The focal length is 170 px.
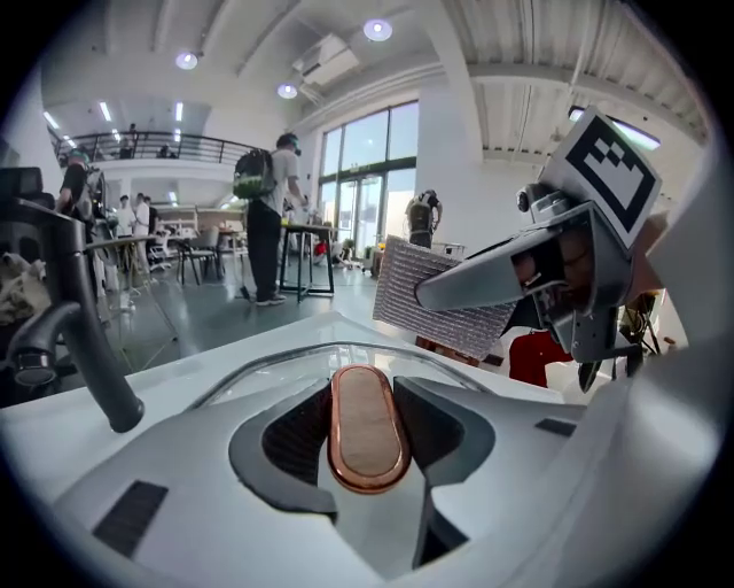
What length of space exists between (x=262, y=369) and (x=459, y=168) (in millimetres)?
3949

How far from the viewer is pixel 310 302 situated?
1.735 metres

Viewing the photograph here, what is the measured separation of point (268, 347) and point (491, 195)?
3.741 metres

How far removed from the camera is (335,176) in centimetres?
471.2

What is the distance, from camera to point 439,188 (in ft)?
9.670

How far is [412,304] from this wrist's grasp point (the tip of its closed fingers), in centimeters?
7.1

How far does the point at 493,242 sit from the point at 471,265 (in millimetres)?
3484

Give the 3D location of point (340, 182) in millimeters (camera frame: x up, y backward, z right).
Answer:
(3190, -4657, -658)

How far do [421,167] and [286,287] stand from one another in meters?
3.470

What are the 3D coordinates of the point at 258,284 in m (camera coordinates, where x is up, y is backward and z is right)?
(0.044, -1.429, -0.935)

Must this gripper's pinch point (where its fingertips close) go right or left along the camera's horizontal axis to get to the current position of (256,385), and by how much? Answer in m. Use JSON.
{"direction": "left", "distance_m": 0.122}

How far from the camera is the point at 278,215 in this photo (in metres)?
1.316

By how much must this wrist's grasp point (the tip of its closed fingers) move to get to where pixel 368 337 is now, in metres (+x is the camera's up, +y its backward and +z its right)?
(-0.025, -0.166, 0.003)

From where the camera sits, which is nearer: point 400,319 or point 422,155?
point 400,319

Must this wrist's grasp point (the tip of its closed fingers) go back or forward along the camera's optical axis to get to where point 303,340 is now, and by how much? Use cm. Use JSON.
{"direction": "forward", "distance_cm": 13.4}

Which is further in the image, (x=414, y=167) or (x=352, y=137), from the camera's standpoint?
(x=352, y=137)

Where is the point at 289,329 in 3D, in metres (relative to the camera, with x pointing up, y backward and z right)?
(-0.065, -0.265, -0.118)

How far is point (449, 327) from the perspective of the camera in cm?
14.5

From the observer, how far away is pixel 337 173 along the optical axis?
4.646 metres

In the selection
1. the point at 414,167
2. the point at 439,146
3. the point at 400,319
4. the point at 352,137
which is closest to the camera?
the point at 400,319

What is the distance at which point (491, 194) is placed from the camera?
2.442 meters

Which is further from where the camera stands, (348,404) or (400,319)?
(400,319)

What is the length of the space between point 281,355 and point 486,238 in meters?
3.541

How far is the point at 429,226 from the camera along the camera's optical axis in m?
2.126

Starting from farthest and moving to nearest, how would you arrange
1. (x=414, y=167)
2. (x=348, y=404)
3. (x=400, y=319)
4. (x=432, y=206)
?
(x=414, y=167) > (x=432, y=206) > (x=400, y=319) > (x=348, y=404)

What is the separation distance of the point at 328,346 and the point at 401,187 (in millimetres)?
4309

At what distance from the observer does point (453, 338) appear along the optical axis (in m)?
0.147
